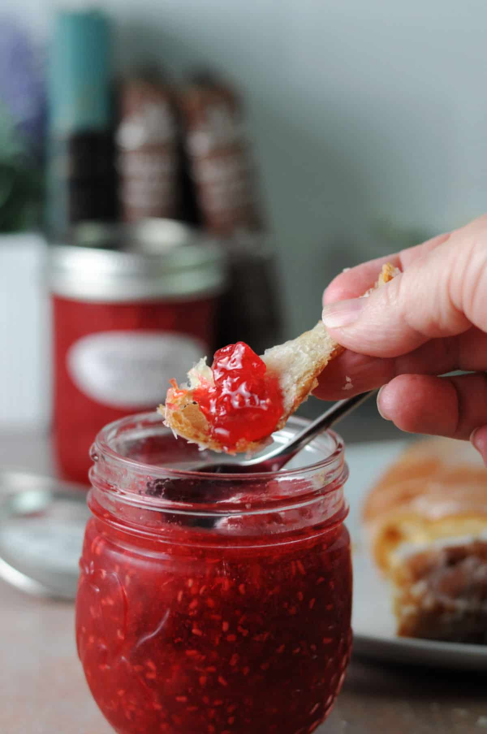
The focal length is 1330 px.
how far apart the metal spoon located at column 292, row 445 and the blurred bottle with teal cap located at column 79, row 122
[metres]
approx 0.310 m
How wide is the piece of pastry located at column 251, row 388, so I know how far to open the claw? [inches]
Roughly 1.0 in.
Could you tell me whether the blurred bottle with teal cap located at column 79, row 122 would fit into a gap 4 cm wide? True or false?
True
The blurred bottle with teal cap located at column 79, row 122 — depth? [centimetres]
Somewhere near 63.5 cm.
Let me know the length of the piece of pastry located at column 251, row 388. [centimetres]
close to 7.4 cm
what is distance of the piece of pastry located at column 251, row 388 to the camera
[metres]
I'd say 0.358 m.
